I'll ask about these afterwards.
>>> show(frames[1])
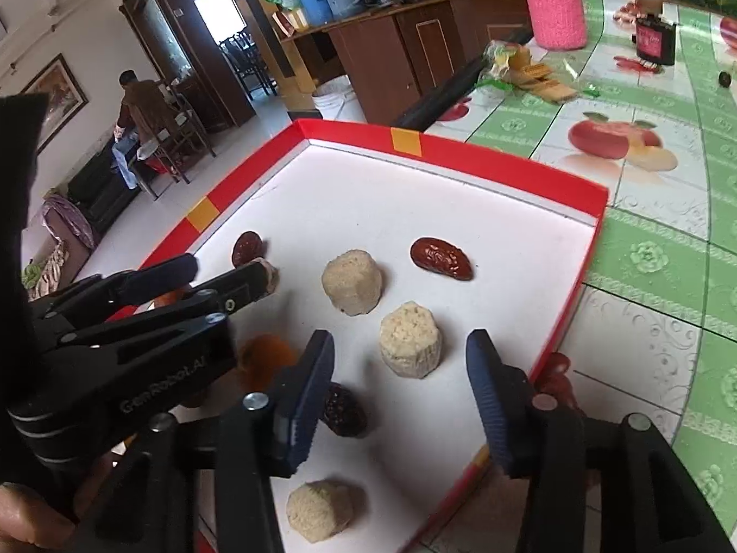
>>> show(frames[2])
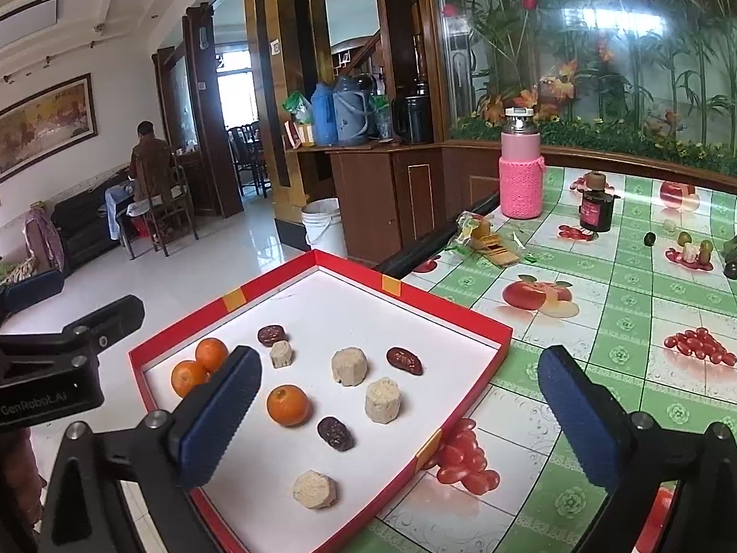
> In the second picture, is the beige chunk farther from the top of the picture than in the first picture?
Yes.
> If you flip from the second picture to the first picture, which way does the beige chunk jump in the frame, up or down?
Up.
